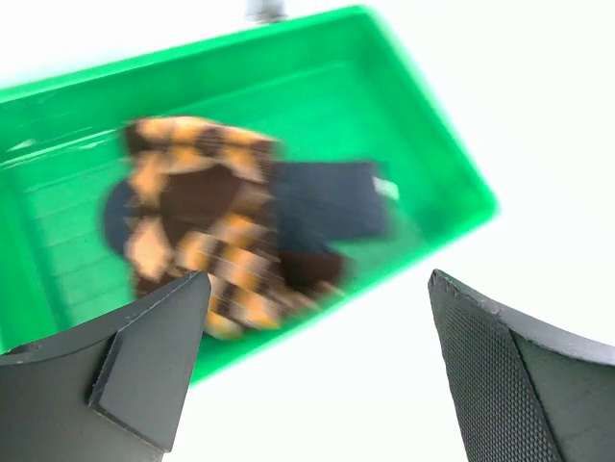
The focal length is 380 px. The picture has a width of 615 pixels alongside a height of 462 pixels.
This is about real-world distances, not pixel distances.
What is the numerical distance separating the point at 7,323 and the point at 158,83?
0.689ft

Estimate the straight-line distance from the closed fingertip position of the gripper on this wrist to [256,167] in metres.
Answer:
0.132

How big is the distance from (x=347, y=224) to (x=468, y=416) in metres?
0.232

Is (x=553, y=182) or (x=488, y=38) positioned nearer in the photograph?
(x=553, y=182)

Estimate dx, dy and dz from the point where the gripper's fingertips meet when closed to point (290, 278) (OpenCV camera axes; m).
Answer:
(-0.017, 0.015, 0.123)

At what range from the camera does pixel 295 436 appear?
0.925 ft

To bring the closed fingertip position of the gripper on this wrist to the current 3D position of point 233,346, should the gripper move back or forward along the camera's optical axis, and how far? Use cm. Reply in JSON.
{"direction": "forward", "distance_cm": 9.8}

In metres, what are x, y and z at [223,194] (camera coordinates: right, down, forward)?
(-0.062, -0.026, 0.262)

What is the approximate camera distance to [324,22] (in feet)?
1.153

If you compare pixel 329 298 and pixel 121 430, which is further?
pixel 329 298

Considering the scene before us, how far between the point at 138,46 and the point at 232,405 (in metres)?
0.353

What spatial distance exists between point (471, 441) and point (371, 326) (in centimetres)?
21.6

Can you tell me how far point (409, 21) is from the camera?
463 mm

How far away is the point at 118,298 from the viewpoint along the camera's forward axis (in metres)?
0.290

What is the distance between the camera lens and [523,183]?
0.408 m

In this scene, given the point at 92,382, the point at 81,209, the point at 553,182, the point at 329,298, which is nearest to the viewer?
the point at 92,382

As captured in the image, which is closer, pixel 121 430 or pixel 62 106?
pixel 121 430

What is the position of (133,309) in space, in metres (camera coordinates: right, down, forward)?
(-0.050, 0.021, 0.103)

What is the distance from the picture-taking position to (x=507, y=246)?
37.8 cm

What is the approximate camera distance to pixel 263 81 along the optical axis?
0.378m

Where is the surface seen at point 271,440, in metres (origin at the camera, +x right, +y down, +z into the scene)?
(-0.031, 0.155, 0.278)

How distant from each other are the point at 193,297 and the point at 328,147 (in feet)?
0.872

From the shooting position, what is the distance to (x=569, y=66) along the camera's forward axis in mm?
487

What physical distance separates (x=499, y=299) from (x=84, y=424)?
0.361m

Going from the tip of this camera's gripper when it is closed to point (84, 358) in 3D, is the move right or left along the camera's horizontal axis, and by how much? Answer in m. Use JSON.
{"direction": "left", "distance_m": 0.046}

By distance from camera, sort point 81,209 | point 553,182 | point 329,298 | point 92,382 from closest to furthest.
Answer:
point 92,382 → point 329,298 → point 81,209 → point 553,182

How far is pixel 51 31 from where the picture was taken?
1.204 feet
